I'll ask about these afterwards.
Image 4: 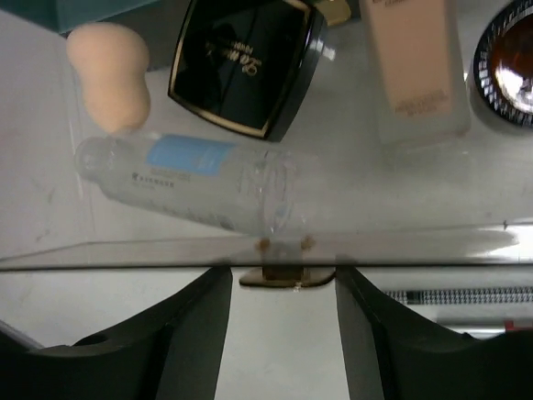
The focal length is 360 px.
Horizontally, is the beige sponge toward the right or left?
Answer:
left
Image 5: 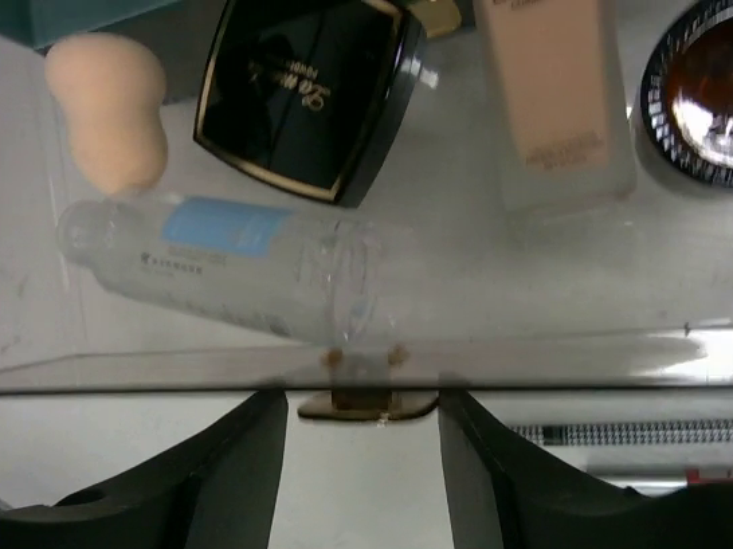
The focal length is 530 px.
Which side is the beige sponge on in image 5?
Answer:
left
